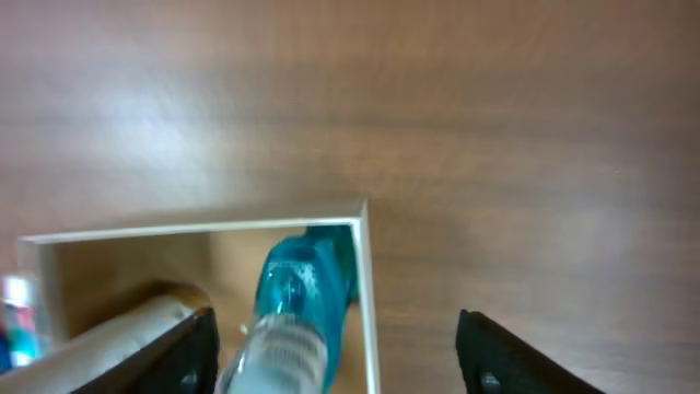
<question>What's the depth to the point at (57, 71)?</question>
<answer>29.5 centimetres</answer>
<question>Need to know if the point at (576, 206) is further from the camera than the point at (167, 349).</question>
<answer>yes</answer>
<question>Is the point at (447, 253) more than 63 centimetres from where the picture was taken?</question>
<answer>no</answer>
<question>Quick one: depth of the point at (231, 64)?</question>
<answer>28.0 centimetres</answer>
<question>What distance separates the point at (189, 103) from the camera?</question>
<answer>28.6 centimetres</answer>
